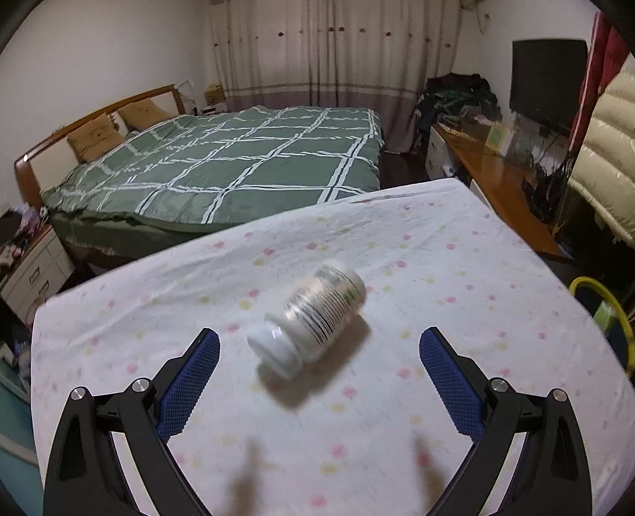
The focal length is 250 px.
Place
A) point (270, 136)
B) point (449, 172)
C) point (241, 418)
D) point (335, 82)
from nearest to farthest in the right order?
point (241, 418)
point (270, 136)
point (449, 172)
point (335, 82)

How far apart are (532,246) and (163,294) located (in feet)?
2.78

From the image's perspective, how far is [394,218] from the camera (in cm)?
27.7

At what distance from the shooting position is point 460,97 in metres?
1.54

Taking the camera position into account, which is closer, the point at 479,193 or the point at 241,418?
the point at 241,418

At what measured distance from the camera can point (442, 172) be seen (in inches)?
58.21

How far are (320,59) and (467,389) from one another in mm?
3021

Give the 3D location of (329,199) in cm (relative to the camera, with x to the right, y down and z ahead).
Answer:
(3.1, -15.1, 64.3)

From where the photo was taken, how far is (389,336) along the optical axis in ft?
0.60

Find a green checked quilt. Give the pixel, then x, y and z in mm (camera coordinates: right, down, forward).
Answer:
(236,164), at (-327, -377, 937)

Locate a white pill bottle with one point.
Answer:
(312, 321)

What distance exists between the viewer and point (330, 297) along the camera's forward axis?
0.16 meters

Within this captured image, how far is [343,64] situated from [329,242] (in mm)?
2806

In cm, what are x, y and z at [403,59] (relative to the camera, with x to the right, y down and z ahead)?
(90.8, -209.0, 194.7)

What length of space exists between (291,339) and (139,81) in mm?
2834

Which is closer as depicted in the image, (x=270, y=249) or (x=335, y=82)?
(x=270, y=249)

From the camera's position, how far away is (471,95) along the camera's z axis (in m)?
1.51

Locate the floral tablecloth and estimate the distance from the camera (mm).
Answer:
[462, 280], 225 mm

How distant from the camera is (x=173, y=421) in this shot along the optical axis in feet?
0.19

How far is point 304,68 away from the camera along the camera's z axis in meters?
2.24
